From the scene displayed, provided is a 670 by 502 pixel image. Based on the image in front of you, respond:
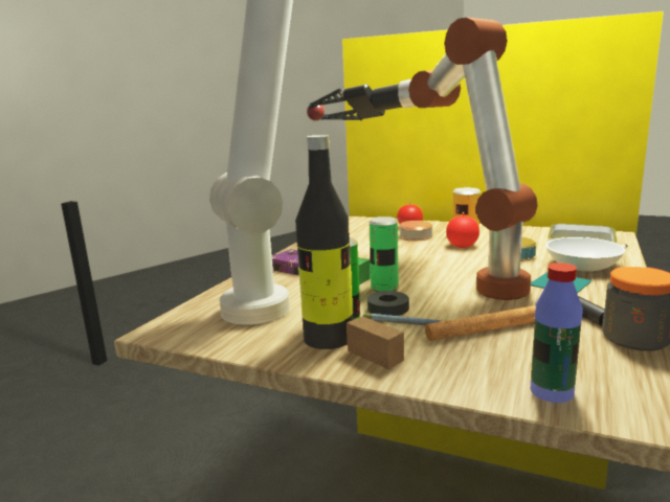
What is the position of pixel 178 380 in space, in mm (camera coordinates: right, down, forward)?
(-688, 568, 2315)

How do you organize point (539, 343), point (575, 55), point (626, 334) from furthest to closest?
point (575, 55) → point (626, 334) → point (539, 343)

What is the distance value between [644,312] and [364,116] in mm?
723

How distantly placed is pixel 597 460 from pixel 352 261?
1.215m

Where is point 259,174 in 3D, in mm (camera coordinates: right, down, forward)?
(-118, -120, 813)

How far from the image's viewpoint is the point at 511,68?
4.413ft

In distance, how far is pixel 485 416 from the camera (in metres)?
0.591

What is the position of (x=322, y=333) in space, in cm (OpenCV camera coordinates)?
(-1.7, 11.8, 75.1)

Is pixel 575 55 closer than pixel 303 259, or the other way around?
pixel 303 259

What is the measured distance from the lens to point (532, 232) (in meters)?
1.321

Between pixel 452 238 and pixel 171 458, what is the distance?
127.0cm

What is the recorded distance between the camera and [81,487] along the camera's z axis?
1691 millimetres

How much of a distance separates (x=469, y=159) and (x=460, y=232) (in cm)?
35.9

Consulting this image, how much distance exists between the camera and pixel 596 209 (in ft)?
4.435

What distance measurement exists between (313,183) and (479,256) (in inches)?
22.35

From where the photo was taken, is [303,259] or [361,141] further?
[361,141]

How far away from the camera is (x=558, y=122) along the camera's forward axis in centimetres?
133.3

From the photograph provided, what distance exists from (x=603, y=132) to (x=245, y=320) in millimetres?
1023

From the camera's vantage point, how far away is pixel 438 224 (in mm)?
1451

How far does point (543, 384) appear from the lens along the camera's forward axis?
0.601 m

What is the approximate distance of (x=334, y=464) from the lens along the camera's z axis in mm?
1727

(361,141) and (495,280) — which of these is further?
(361,141)

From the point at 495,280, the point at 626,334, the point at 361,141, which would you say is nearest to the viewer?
the point at 626,334
